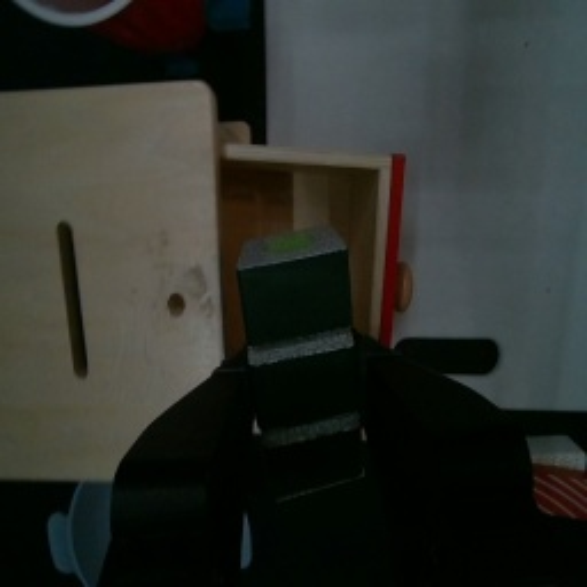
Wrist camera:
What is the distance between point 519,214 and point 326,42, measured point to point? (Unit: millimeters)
165

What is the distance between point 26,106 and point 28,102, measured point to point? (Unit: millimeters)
2

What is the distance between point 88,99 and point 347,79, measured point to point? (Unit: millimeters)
166

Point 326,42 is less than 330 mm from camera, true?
yes

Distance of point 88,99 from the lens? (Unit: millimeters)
150

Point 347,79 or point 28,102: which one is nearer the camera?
point 28,102

